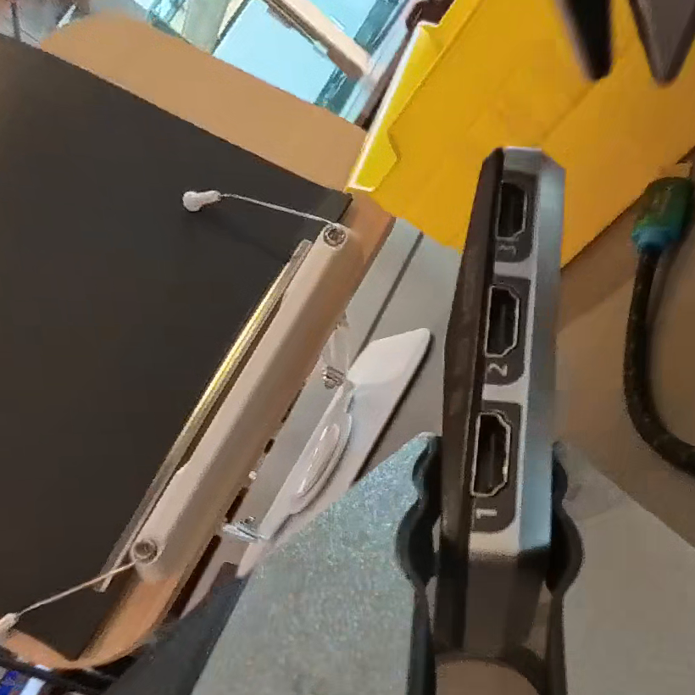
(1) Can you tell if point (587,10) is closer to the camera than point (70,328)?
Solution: Yes
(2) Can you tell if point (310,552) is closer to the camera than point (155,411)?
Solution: Yes
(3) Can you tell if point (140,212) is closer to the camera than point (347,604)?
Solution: No
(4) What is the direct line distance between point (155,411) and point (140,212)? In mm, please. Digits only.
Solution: 119
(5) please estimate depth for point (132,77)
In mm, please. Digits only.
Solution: 486
